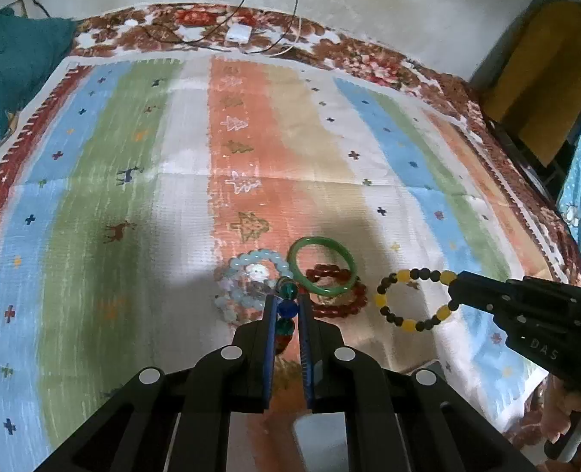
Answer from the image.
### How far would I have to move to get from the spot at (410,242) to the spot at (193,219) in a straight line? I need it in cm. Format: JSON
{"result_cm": 28.7}

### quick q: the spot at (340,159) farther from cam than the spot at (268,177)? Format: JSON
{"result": true}

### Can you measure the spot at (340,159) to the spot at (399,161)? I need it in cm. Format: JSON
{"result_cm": 14.3}

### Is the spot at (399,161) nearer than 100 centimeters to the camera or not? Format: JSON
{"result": true}

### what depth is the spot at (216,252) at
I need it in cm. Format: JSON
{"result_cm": 25.5}

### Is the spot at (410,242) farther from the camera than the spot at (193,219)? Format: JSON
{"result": true}

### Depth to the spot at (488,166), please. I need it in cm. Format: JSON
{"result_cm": 72.2}

